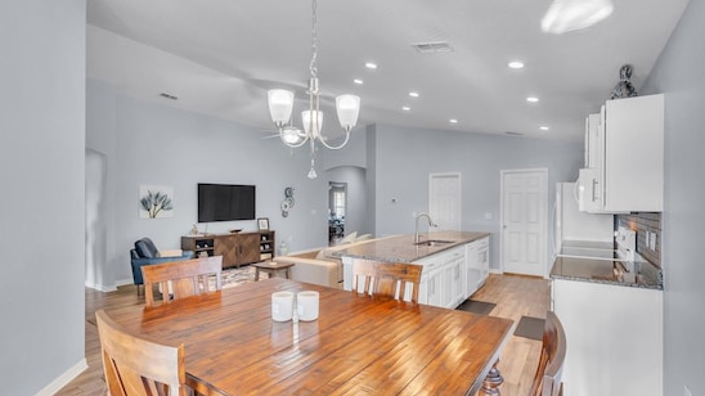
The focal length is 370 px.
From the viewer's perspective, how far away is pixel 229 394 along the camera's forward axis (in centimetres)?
100

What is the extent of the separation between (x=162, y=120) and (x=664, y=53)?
675cm

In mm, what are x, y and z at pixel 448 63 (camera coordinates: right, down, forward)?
(856, -1193, 3273)

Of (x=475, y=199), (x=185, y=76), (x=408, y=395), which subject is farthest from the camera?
(x=475, y=199)

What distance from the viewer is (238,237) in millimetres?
7327

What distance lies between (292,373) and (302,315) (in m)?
0.48

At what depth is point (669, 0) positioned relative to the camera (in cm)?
173

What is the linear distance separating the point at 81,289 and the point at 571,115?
5280 mm

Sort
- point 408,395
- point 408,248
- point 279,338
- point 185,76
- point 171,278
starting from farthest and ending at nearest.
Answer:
point 185,76, point 408,248, point 171,278, point 279,338, point 408,395

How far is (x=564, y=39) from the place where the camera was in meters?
2.30

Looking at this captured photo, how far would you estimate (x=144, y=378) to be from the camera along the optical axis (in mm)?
971

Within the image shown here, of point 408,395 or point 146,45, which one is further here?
point 146,45

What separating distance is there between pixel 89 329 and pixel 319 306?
11.3ft

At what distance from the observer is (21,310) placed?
2.33m

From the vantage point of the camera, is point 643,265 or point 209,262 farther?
point 643,265

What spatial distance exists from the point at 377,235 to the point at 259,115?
3.57 meters

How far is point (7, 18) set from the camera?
2.25m

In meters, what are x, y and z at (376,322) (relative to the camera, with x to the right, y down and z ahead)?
(0.11, 0.54, 1.59)

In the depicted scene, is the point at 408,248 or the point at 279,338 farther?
the point at 408,248

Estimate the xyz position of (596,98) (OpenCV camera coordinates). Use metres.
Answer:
(2.37, -0.96, 3.52)

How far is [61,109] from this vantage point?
2.72m

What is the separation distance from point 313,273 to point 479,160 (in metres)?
4.47

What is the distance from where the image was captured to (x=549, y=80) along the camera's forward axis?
3.17m
